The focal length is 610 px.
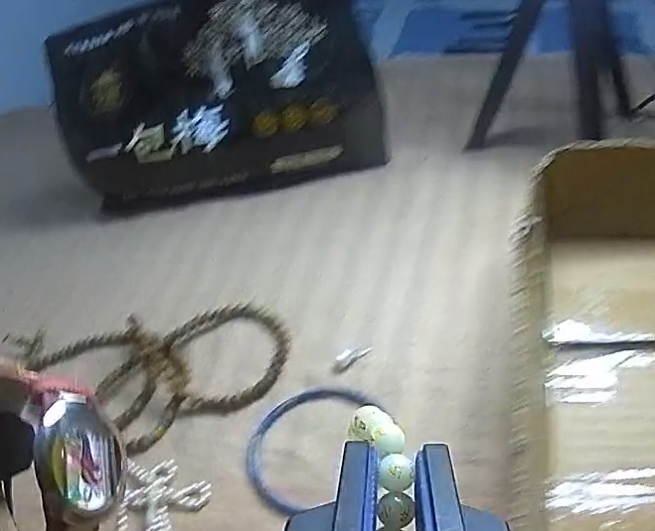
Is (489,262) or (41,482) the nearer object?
(41,482)

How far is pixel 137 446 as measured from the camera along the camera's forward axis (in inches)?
12.43

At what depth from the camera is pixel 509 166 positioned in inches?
16.17

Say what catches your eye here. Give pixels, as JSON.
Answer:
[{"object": "pale green bead bracelet", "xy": [393, 488]}, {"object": "dark bangle", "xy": [281, 454]}]

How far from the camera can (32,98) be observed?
0.748 meters

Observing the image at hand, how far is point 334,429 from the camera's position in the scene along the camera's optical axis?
11.66 inches

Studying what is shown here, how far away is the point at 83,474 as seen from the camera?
12.8 cm

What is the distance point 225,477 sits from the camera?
11.44 inches

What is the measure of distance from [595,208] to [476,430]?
0.477 feet

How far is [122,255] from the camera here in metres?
0.441

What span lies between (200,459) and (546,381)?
0.178 metres

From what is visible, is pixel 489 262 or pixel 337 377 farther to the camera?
pixel 489 262

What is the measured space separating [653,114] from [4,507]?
1.558ft

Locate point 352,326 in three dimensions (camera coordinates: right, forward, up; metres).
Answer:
(0.014, 0.341, -0.034)

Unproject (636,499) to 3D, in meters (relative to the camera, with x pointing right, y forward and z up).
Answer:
(0.131, 0.224, -0.100)

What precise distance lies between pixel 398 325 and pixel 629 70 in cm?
33.1

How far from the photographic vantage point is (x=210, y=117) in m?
0.422
